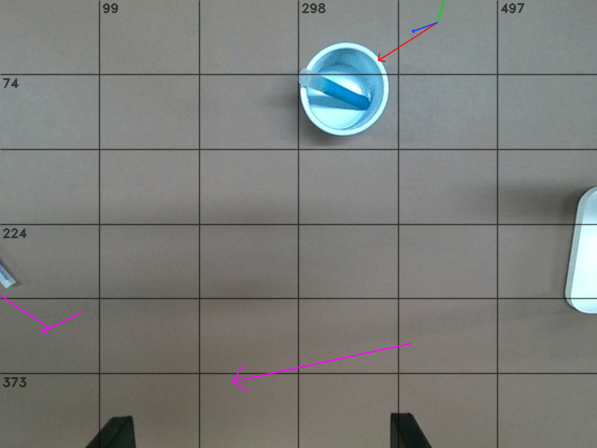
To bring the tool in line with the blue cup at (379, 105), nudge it right.
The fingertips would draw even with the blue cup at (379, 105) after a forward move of 12.0 in.
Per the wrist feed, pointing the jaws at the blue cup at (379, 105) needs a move up.
